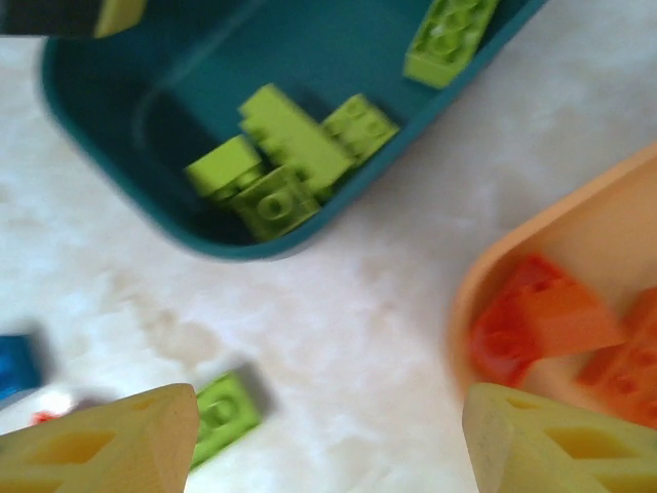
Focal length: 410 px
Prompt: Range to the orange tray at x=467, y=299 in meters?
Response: 0.154 m

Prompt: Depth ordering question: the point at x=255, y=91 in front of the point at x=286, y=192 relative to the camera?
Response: No

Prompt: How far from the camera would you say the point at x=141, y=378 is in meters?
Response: 0.215 m

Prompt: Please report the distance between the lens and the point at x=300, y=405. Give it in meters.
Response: 0.209 m

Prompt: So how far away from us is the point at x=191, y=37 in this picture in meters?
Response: 0.243 m

